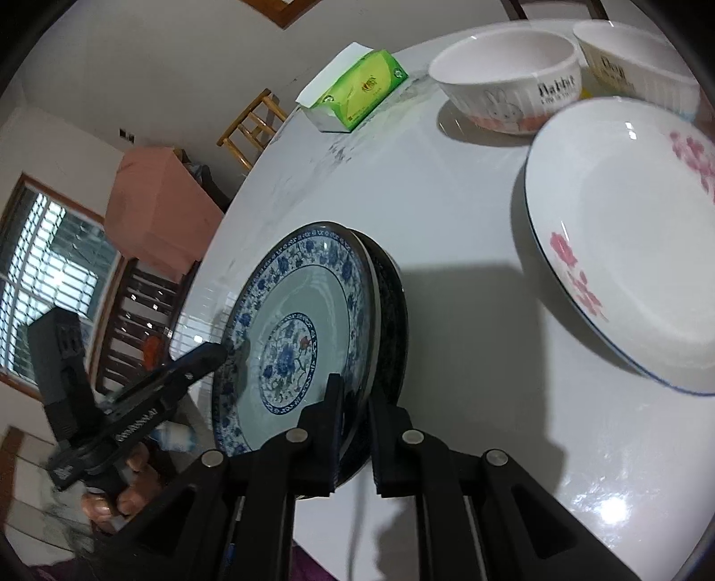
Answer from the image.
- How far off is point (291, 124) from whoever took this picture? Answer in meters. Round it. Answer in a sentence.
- From the lens, point (291, 124) is about 0.54 meters away.
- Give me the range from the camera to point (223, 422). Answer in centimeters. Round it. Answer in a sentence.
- From the lens, point (223, 422) is about 20 centimeters away.
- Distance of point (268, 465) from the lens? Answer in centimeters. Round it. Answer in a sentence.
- From where the picture was taken, point (268, 465) is about 6 centimeters away.
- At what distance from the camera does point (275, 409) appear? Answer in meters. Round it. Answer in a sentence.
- The z-distance from the camera to point (275, 409) is 0.18 meters.
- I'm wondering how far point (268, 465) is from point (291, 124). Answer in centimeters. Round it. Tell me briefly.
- Straight-line distance, point (291, 124) to point (268, 465): 69 centimeters.
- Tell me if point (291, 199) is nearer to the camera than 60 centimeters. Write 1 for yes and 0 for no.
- 1
